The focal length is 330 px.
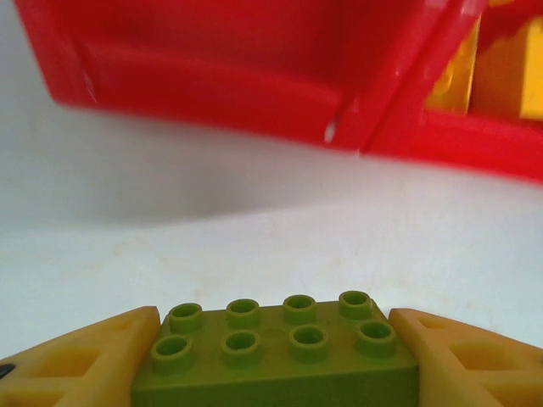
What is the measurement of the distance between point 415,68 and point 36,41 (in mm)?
119

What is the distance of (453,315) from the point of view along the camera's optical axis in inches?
7.29

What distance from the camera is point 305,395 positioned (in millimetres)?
70

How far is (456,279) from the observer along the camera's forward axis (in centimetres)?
18.5

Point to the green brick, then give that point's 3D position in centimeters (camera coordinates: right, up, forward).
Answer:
[276, 357], at (0.1, -3.5, 7.4)

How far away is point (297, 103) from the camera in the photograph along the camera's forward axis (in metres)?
0.122

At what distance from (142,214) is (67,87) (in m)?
0.061

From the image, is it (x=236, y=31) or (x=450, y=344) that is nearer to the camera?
(x=450, y=344)

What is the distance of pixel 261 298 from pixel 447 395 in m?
0.111

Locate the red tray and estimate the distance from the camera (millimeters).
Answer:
(213, 94), 119 millimeters

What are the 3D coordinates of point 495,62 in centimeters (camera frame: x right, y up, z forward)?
(11.1, 7.0, 16.4)

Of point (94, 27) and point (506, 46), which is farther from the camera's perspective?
point (506, 46)

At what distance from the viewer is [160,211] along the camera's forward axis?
0.155 meters

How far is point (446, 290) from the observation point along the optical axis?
184 millimetres

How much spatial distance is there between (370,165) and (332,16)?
0.076 metres

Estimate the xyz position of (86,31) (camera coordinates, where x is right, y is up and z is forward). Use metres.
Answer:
(-0.060, 0.055, 0.107)

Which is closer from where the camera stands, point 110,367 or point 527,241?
point 110,367

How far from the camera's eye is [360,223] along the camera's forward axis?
0.173 metres

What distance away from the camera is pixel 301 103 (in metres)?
0.122
